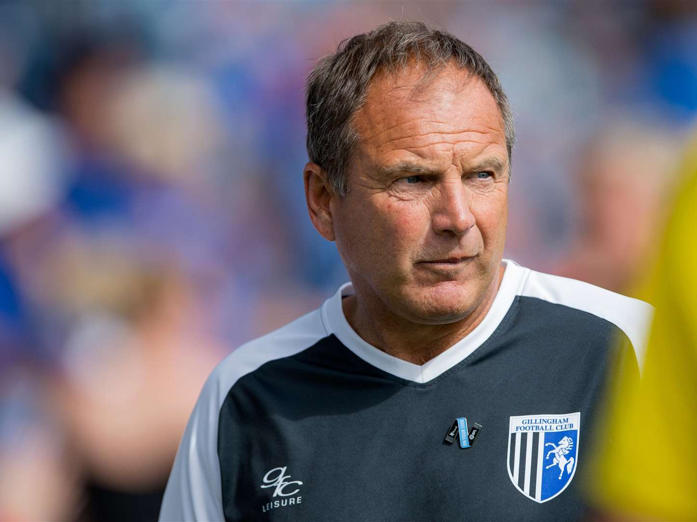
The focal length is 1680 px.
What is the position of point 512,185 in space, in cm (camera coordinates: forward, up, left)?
(916, 41, -89)

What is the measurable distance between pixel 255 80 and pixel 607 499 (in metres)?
7.56

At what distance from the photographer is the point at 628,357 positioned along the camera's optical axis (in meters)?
4.34

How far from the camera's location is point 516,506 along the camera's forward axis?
4.13 m

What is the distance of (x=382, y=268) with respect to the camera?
4575mm

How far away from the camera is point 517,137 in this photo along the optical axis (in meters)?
9.15

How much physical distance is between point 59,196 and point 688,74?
135 inches

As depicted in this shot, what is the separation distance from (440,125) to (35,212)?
462 centimetres

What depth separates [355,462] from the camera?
4520 mm

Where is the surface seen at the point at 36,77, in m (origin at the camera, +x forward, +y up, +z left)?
(8.93, 0.98, 1.66)

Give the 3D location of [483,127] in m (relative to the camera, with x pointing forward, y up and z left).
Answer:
(4.61, 0.37, -0.37)

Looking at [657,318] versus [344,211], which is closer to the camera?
[657,318]

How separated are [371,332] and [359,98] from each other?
69 cm

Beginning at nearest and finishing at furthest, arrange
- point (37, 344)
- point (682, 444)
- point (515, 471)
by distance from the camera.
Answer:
point (682, 444)
point (515, 471)
point (37, 344)

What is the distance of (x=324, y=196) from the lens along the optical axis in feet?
17.0

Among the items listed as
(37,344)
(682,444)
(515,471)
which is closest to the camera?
(682,444)

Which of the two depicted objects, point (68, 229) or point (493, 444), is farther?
point (68, 229)

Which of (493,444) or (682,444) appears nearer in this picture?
(682,444)

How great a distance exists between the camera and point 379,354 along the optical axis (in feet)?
15.6

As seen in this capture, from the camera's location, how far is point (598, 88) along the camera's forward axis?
364 inches

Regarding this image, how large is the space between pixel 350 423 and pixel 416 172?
2.41 ft

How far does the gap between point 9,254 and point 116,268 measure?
0.56 metres

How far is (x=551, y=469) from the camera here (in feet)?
13.7
